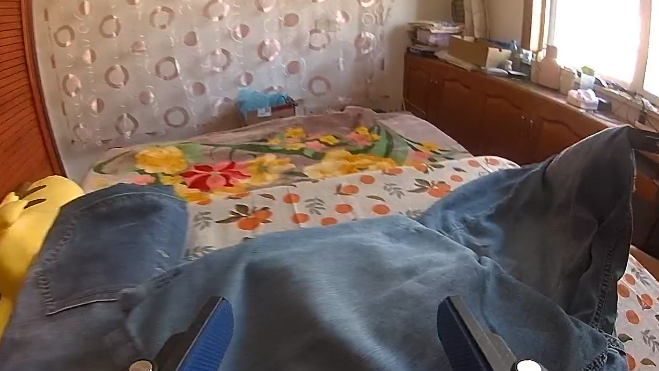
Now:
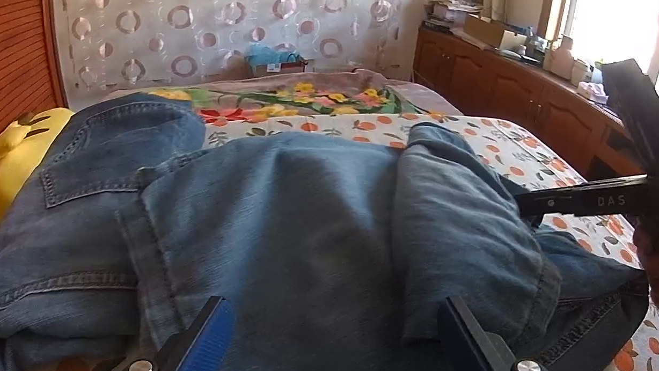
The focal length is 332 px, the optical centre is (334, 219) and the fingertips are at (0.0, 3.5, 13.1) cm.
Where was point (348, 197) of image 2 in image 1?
[318, 304]
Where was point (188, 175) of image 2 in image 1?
[165, 300]
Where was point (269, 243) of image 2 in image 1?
[247, 356]
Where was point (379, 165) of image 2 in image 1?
[353, 254]
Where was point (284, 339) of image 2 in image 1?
out of view
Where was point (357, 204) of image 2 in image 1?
[329, 309]
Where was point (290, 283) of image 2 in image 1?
out of view
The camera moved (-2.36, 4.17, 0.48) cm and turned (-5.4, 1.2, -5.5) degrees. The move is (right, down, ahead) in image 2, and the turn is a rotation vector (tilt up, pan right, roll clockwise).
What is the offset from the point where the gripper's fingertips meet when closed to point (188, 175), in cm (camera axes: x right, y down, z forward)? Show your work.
In image 1: (165, 300)
Lens distortion: too large to triangulate
Depth by eye: about 16.0 cm
Right of the camera: about -7.6 cm
Down from the camera: about -2.3 cm
From the fingertips = (right, down, depth) - fingertips = (-7.6, -2.3, 16.0) - (0.0, 3.5, 13.1) = (-7.6, -5.8, 2.9) cm
Would the fingertips close on that exact spot? no
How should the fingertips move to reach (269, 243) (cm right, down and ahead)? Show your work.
In image 1: (247, 356)
Lens distortion: too large to triangulate
Depth by eye: about 16.6 cm
Right of the camera = (x - centre x) * depth / focal length = (269 - 334) * 16.6 / 332 = -3.2 cm
Down from the camera = (y - centre y) * depth / focal length = (243 - 219) * 16.6 / 332 = 1.2 cm
From the fingertips = (right, down, depth) - fingertips = (-3.2, 1.2, 16.6) - (0.0, 3.5, 13.1) = (-3.2, -2.3, 3.5) cm
Would the fingertips close on that exact spot? no
